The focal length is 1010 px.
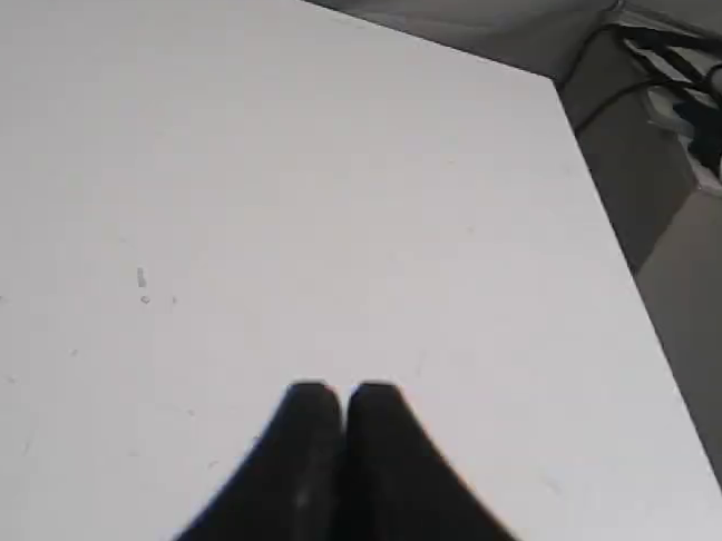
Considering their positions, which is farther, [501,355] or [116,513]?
[501,355]

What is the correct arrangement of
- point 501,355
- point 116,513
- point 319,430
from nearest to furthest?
point 319,430, point 116,513, point 501,355

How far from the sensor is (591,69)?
1087mm

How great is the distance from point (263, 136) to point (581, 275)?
0.179 m

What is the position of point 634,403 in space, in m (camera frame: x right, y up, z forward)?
(0.122, -0.059, 0.460)

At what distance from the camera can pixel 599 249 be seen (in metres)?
0.555

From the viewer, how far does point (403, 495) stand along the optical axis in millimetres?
89

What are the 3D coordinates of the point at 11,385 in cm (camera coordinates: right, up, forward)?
(-11.7, -3.8, 34.1)

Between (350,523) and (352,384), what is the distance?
0.300 m

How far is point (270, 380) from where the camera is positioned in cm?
38.6

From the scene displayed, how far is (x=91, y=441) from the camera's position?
336mm

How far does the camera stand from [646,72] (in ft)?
3.281

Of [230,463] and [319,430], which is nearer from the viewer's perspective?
[319,430]

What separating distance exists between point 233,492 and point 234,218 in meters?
0.371

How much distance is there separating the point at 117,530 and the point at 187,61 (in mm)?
303

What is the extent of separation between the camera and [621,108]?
103.2cm

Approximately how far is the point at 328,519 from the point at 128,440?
0.873 feet

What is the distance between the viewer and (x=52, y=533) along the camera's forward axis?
30.6cm

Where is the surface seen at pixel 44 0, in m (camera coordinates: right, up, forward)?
(-0.172, 0.147, 0.542)

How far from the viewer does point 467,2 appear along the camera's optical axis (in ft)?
3.248

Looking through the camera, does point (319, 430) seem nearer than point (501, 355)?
Yes

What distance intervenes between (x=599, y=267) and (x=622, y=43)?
1.864 ft

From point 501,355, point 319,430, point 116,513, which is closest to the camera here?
point 319,430
